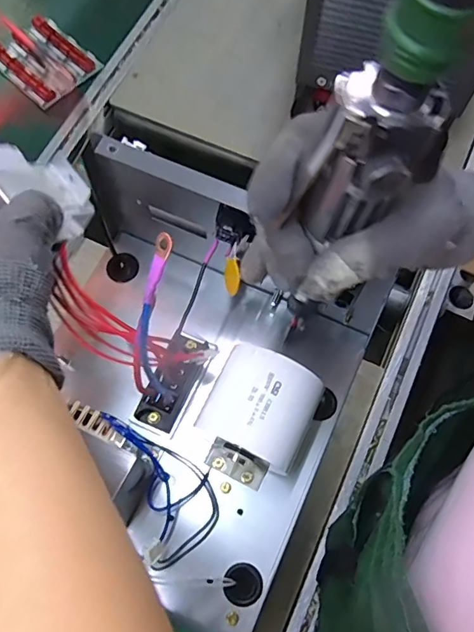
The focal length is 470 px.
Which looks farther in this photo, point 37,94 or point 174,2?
point 174,2

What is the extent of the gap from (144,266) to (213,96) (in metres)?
0.521

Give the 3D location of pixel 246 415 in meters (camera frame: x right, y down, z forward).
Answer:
(0.007, 0.069, 0.322)

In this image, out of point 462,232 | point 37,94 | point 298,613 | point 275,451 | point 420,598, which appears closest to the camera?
point 420,598

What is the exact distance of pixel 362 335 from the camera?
1.413 feet

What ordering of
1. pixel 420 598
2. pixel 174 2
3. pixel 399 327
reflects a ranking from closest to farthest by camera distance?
pixel 420 598
pixel 399 327
pixel 174 2

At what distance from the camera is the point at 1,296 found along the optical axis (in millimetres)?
237

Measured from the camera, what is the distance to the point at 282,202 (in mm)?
218

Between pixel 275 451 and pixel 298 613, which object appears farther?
pixel 298 613

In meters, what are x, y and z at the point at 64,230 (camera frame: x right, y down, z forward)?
(-0.112, -0.055, 0.312)

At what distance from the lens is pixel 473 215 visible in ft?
0.820

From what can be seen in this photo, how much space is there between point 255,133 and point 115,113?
253 millimetres

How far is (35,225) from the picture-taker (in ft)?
0.847

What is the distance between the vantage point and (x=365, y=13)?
2.143 feet

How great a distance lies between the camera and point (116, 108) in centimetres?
85.3

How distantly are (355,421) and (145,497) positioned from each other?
0.365 metres

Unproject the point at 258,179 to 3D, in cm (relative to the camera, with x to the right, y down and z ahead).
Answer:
(1.0, -6.0, 21.5)

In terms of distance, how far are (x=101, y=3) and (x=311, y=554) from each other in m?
1.106

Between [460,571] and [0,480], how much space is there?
211 millimetres

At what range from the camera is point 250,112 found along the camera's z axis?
2.697ft

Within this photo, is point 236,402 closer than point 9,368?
No

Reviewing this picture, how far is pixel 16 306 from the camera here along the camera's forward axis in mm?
238

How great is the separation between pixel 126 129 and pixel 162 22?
23.1cm
